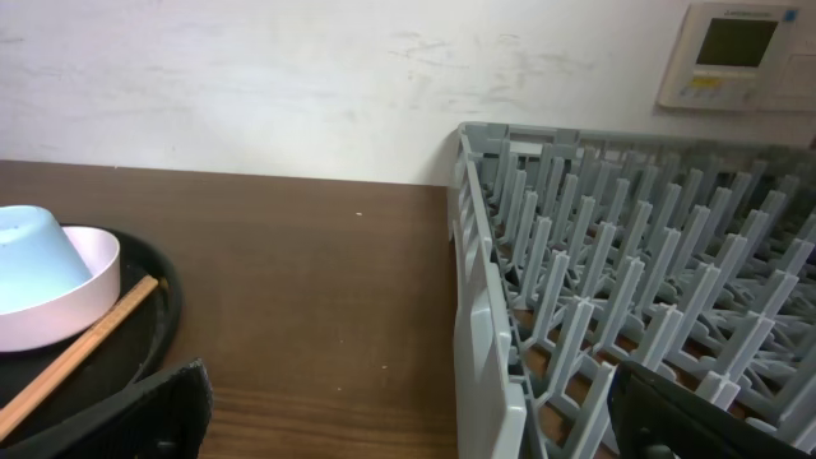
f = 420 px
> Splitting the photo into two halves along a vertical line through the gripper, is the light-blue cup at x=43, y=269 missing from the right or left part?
right
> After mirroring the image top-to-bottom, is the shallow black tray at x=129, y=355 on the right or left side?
left
